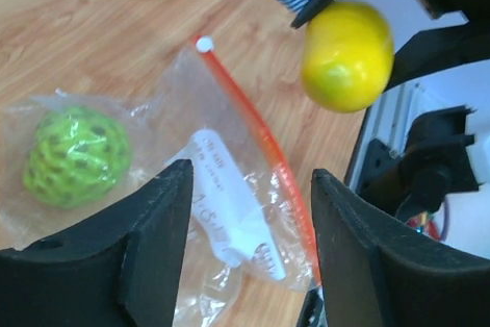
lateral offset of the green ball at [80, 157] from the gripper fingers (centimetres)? 11.9 cm left or so.
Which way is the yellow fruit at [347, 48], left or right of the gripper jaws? Pretty sure it's right.
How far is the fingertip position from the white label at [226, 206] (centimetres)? 15.9 cm in a straight line.
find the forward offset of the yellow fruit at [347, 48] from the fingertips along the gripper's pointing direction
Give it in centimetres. Something like 11.2 cm.
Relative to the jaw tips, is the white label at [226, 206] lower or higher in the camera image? In the camera image, the white label at [226, 206] appears lower than the jaw tips.
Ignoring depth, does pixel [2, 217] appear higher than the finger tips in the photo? No.
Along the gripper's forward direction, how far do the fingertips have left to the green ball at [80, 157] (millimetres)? I'd say 76 mm.
